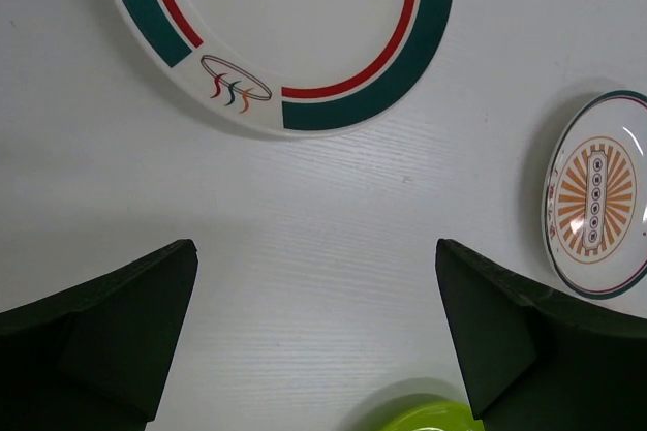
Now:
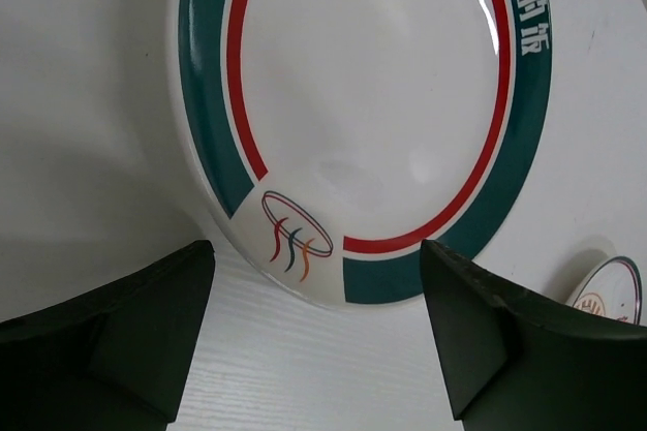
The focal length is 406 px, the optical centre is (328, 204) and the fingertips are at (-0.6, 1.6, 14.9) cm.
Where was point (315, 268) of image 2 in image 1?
[255, 106]
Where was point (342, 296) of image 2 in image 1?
[281, 124]
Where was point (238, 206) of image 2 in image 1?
[177, 62]
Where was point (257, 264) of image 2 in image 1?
[199, 98]
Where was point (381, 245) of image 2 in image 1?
[316, 92]
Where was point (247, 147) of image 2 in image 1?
[180, 24]
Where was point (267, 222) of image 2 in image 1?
[207, 75]
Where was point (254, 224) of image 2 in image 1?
[195, 74]
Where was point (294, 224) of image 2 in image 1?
[233, 78]
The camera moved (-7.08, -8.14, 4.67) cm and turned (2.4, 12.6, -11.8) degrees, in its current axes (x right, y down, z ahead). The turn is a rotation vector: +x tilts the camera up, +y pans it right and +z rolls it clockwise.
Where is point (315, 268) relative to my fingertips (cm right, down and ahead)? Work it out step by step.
In image 1: (255, 106)
Lens distortion: small
With the camera's turn undone = (255, 106) rotated by (-2.4, -12.6, 11.8) degrees = (181, 95)
Disparity in y = 95 - 268 = -173 px
Pixels from centre = 95 - 204 = -109 px
Depth = (focal length * move down - pixels from centre * move ahead) / disparity = (406 * (-8.14) - (-109) * 4.67) / (-173) = (-3304.84 - (-509.03)) / (-173) = -2795.81 / (-173) = 16.2 cm
Right of the camera = (x - centre x) * depth / focal length = (315 - 328) * 16.2 / 406 = -0.5 cm
Down from the camera = (y - centre y) * depth / focal length = (268 - 204) * 16.2 / 406 = 2.6 cm
From the fingertips = (right, down, depth) - fingertips = (-0.5, 2.6, 16.2) - (-0.6, 1.6, 14.9) = (0.1, 1.0, 1.3) cm
Between the fingers? maybe
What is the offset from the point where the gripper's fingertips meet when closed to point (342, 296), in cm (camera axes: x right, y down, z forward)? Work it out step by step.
In image 1: (281, 124)
Lens distortion: small
With the camera's turn undone = (281, 124) rotated by (-2.4, -12.6, 11.8) degrees = (205, 121)
Disparity in y = 121 - 296 = -175 px
Pixels from centre = 121 - 204 = -83 px
Depth = (focal length * move down - pixels from centre * move ahead) / disparity = (406 * (-8.14) - (-83) * 4.67) / (-175) = (-3304.84 - (-387.61)) / (-175) = -2917.23 / (-175) = 16.7 cm
Right of the camera = (x - centre x) * depth / focal length = (342 - 328) * 16.7 / 406 = 0.6 cm
Down from the camera = (y - centre y) * depth / focal length = (296 - 204) * 16.7 / 406 = 3.8 cm
From the fingertips = (right, down, depth) - fingertips = (0.6, 3.8, 16.7) - (-0.6, 1.6, 14.9) = (1.2, 2.2, 1.8) cm
Between the fingers? no
